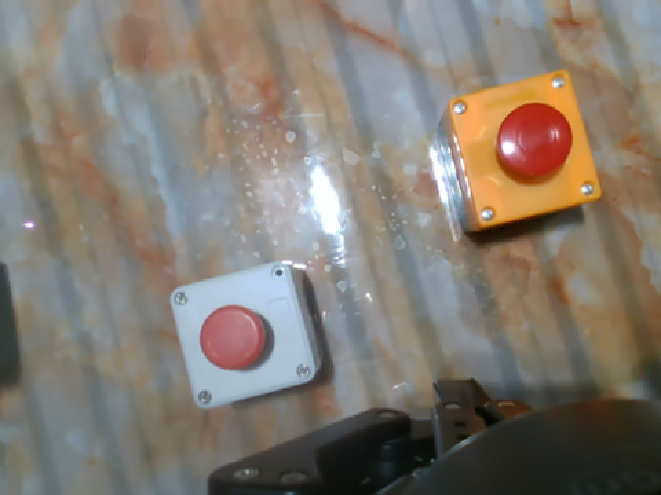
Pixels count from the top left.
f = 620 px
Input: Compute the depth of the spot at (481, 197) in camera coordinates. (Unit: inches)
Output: 14.1
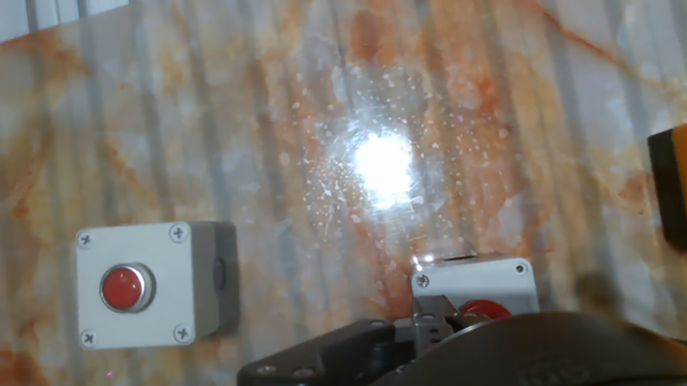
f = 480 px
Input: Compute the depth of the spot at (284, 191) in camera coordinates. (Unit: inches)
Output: 14.9
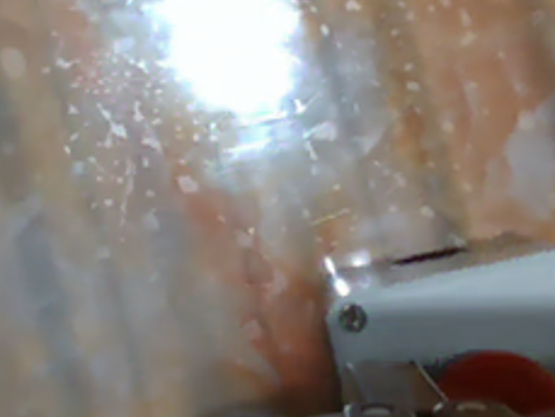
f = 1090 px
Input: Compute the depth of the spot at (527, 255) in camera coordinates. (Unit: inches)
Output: 11.9
